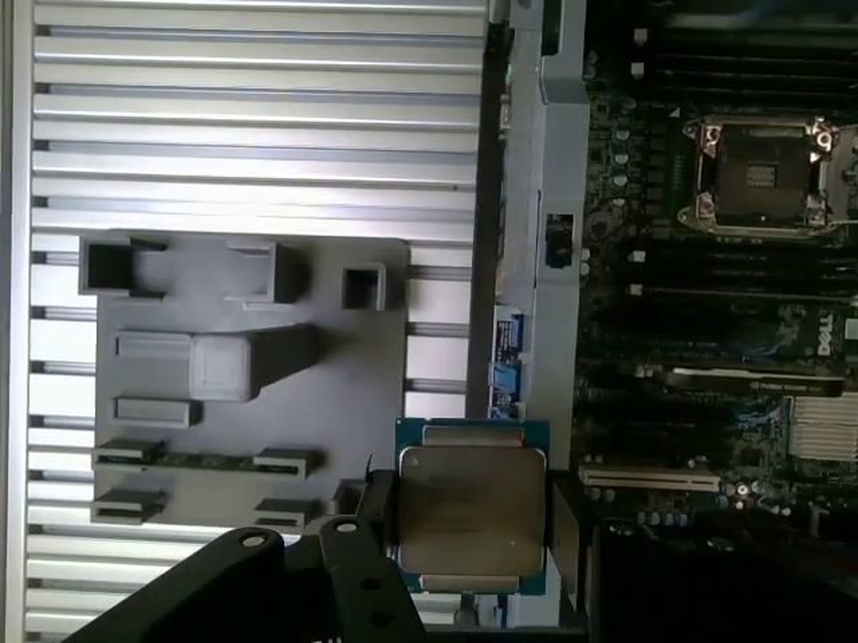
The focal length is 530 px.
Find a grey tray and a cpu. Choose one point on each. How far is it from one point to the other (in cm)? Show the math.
Grey tray: pixel (363, 403), depth: about 36.9 cm
Cpu: pixel (472, 500), depth: about 15.5 cm
Offset in the image plane: about 5.8 cm
Depth offset = 36.9 - 15.5 = 21.4 cm
Distance = sqrt(offset in the image plane^2 + depth offset^2) = sqrt(5.8^2 + 21.4^2) = 22.2 cm
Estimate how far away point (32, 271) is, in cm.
37.8
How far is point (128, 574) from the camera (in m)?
0.387
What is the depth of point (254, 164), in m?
0.369
